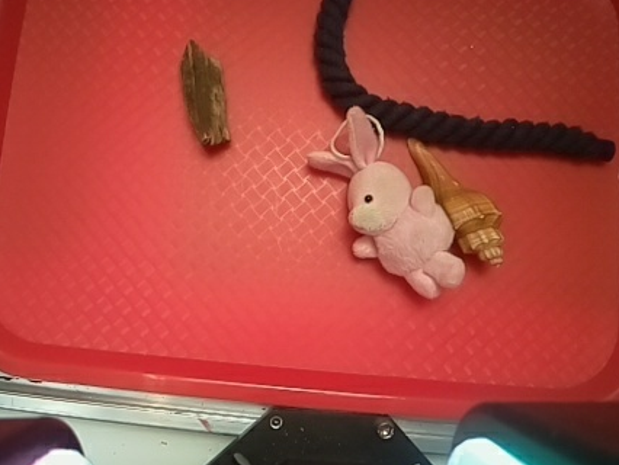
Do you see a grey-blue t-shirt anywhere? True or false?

false

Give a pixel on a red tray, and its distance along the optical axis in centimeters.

(294, 343), 27.8 centimetres

